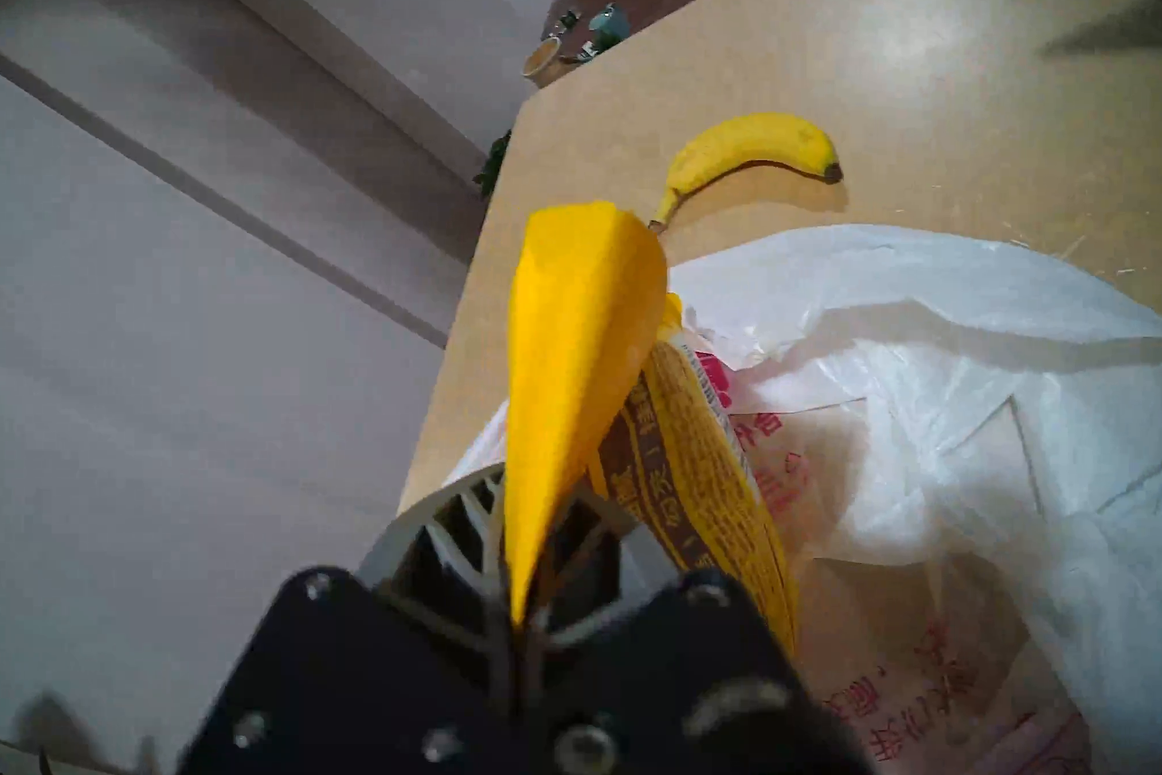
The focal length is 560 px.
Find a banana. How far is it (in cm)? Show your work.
Position in the image: (764, 137)
Endpoints: (666, 181), (828, 138)
Span in the image = √((828 − 666)² + (181 − 138)²) = 168 px
True span ≈ 11.5 cm
Distance = focal length × true span ÷ span in the image = 560 × 11.5 ÷ 168 = 38.3 cm
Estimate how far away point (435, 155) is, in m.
2.120
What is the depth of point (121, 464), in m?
1.180
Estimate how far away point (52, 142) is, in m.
1.058
